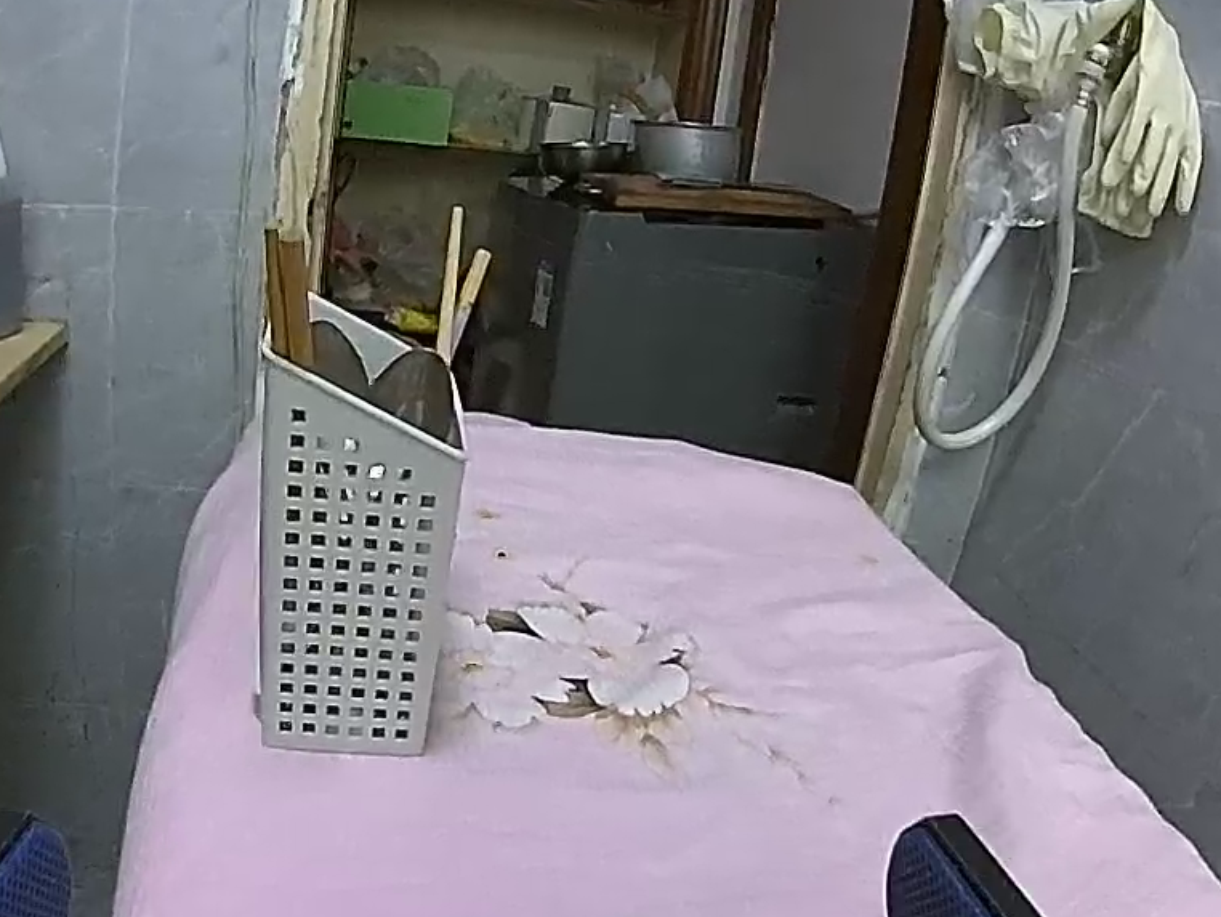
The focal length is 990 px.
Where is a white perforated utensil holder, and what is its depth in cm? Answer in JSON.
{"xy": [356, 484], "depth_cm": 35.1}
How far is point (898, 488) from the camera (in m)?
1.122
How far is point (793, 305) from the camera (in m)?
1.408
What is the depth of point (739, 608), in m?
0.560
